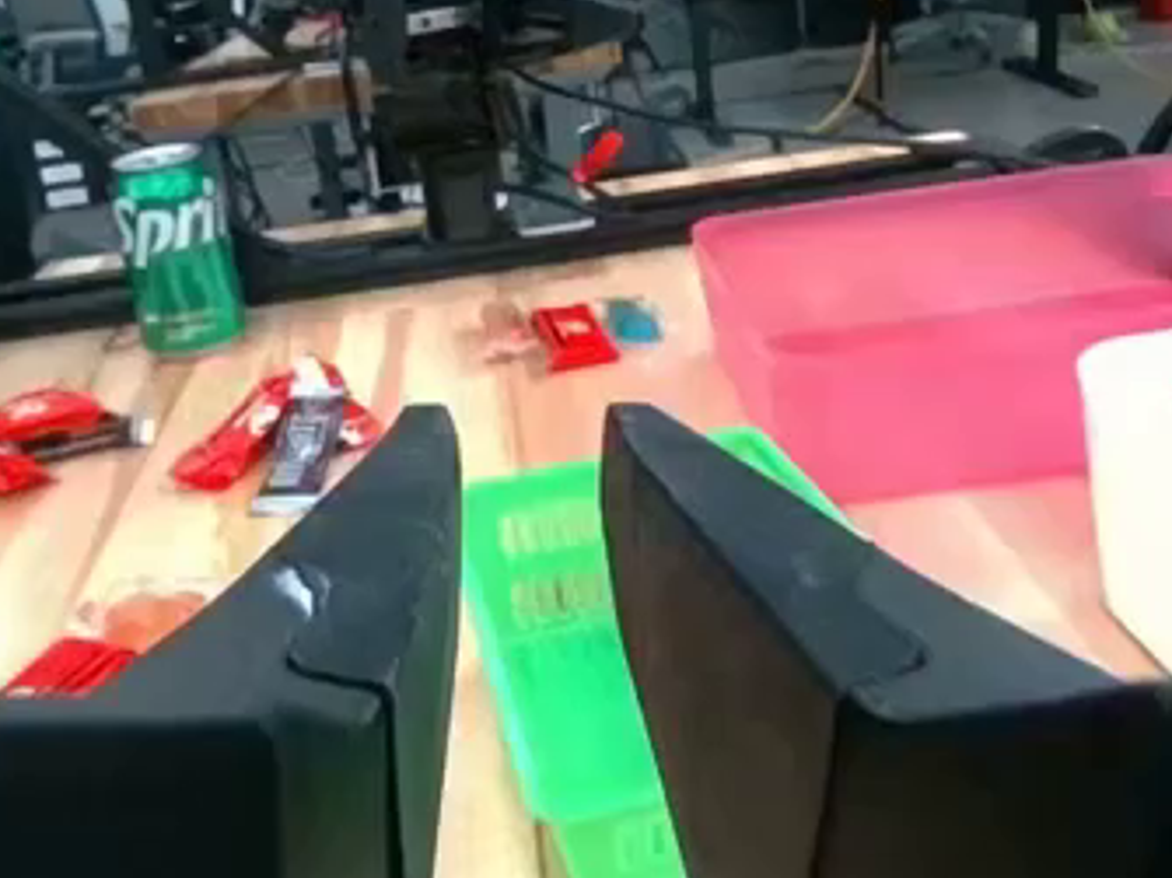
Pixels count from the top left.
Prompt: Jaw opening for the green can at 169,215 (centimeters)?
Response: 5.9

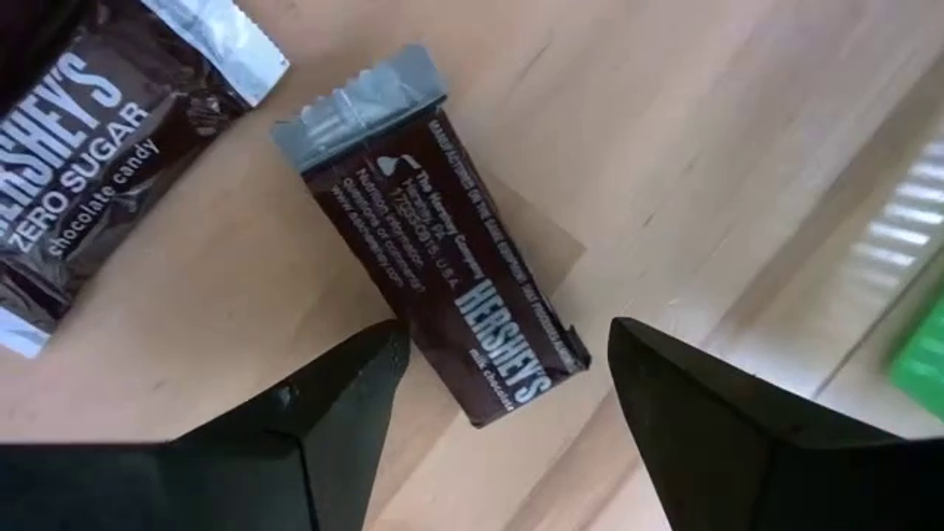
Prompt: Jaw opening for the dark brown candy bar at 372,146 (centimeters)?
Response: 2.8

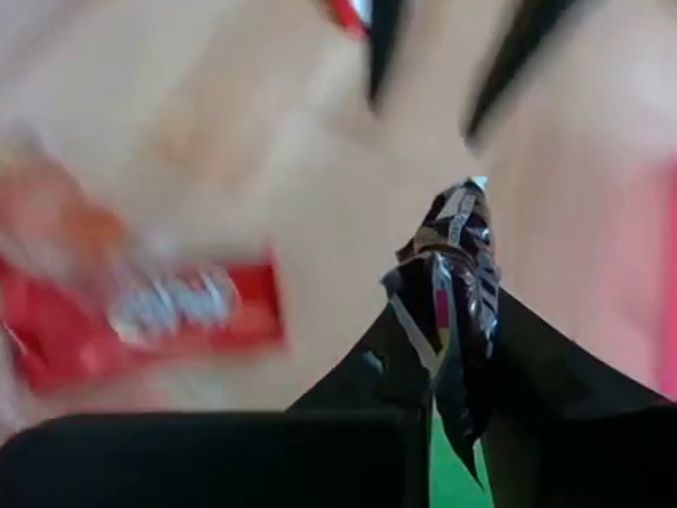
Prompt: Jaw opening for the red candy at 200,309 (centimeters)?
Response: 2.8

